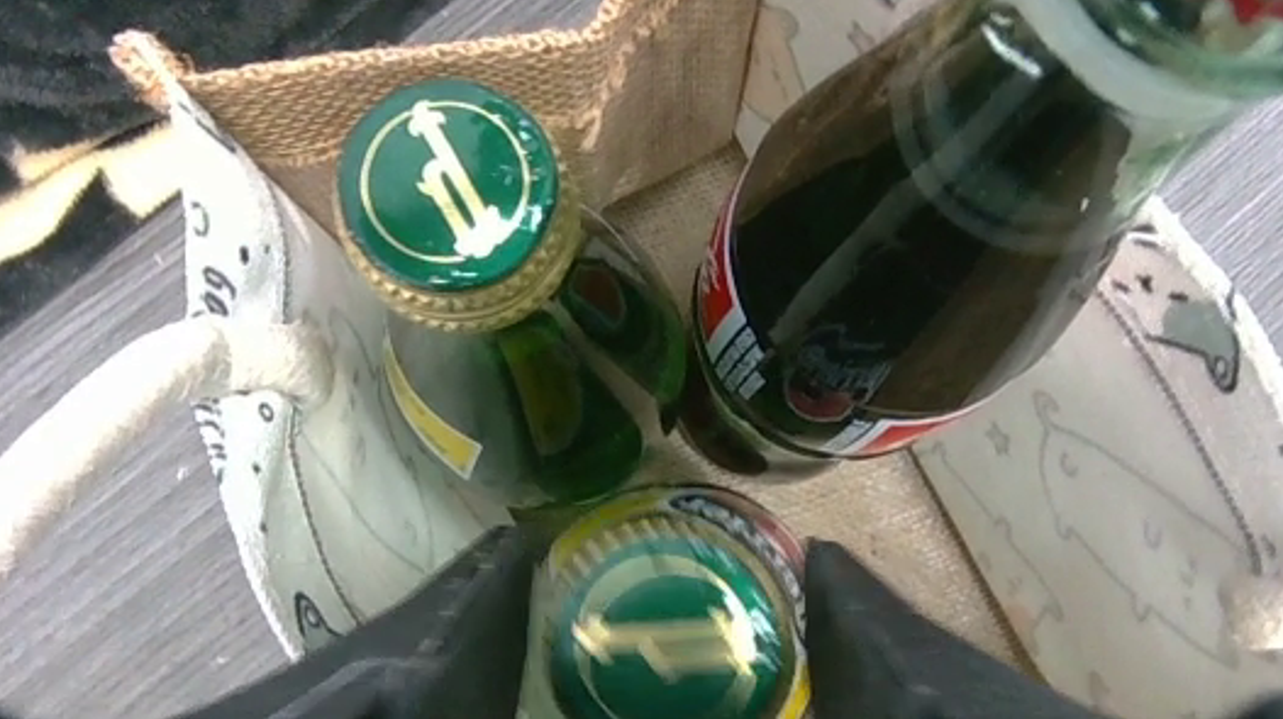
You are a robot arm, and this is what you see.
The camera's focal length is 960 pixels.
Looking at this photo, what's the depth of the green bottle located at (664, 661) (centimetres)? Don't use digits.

thirteen centimetres

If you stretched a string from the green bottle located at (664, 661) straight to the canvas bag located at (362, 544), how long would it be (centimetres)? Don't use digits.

seven centimetres

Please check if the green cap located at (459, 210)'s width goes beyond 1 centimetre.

yep

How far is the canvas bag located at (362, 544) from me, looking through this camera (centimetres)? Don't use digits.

seventeen centimetres

